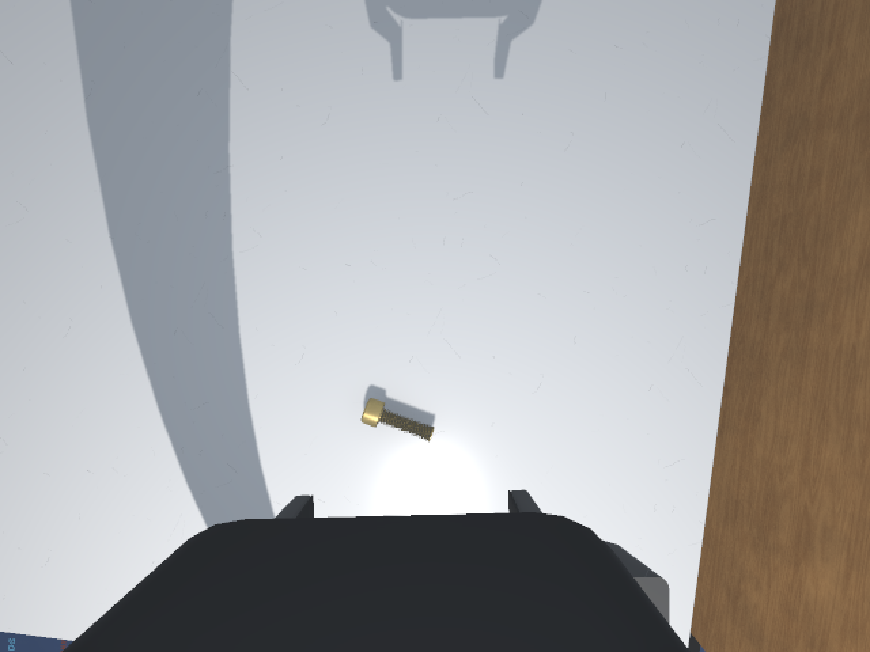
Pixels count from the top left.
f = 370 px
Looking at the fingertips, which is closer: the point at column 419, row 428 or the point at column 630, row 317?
The point at column 419, row 428 is nearest.
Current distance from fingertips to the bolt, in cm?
About 31.7 cm straight-line.
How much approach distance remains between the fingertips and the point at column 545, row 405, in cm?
Estimated 32.7 cm.
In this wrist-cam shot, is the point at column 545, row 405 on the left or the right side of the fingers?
I'm going with right.
